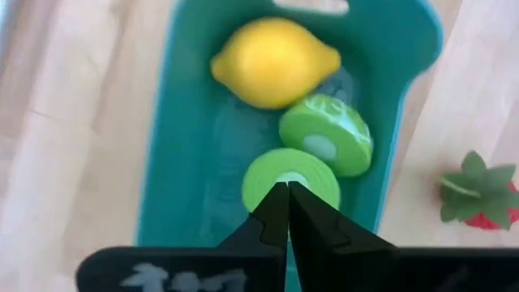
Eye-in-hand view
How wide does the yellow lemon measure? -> 0.045 m.
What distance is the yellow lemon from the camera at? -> 0.117 m.
